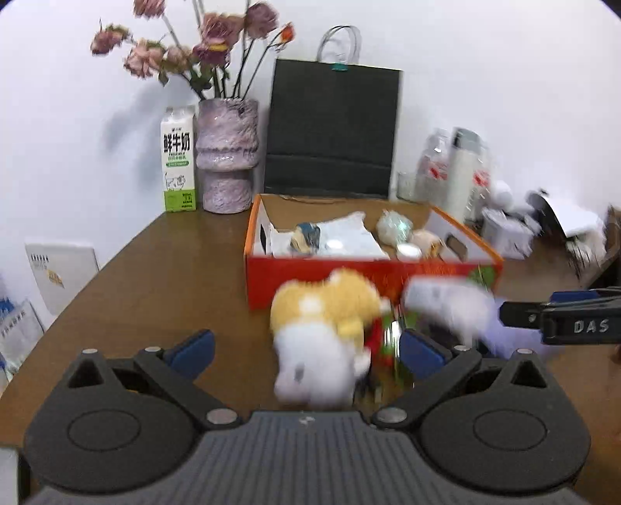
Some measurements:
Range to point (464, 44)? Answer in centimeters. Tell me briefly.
Point (464, 44) sits 48.2 cm from the camera.

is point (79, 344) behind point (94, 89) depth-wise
No.

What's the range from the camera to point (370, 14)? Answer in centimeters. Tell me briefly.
Point (370, 14) sits 46.7 cm from the camera.

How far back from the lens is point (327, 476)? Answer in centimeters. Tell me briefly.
Measured from the camera, point (327, 476) is 4.1 cm away.

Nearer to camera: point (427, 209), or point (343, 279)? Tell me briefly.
Of point (427, 209) and point (343, 279), the one in front from the camera's view is point (343, 279).

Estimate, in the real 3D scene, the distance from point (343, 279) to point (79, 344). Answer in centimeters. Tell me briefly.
The segment joining point (343, 279) and point (79, 344) has a length of 28.6 cm.

